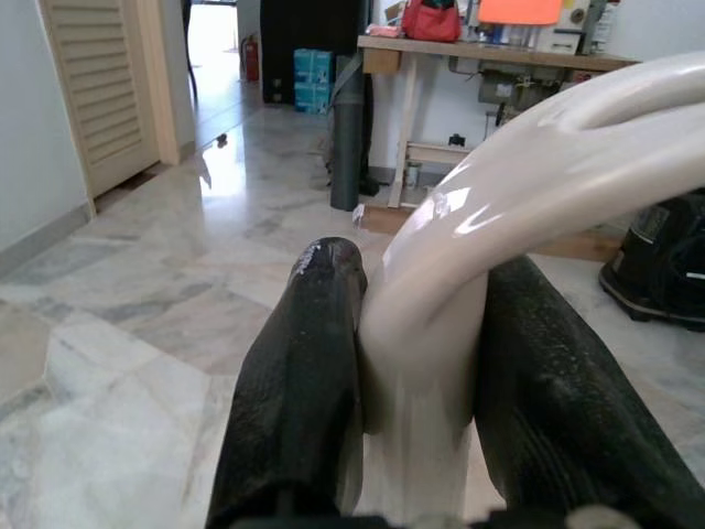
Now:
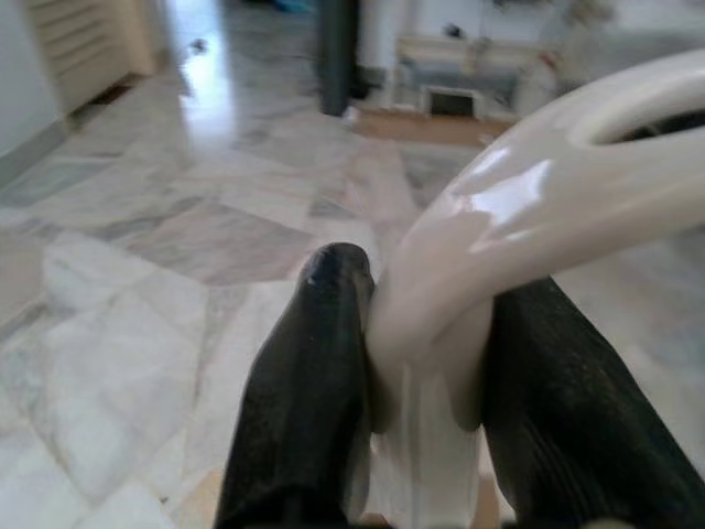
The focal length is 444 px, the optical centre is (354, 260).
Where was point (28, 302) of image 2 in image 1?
[27, 383]
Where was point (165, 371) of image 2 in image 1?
[157, 466]
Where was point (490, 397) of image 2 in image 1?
on the gripper
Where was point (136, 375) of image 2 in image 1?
[126, 468]
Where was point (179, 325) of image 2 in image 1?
[176, 416]
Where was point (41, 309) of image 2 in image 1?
[40, 391]
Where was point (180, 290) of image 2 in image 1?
[181, 378]
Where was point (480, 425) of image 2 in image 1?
on the gripper
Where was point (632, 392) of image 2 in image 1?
on the gripper
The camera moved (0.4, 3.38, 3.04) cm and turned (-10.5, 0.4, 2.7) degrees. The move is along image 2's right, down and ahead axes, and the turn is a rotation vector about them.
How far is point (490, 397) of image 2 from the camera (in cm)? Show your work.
Same point in image 1: it moves with the camera, so can't triangulate
Depth by eye ≈ 6.7 cm
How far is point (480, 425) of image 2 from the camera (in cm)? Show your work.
Same point in image 1: it moves with the camera, so can't triangulate
Depth by eye ≈ 7.6 cm
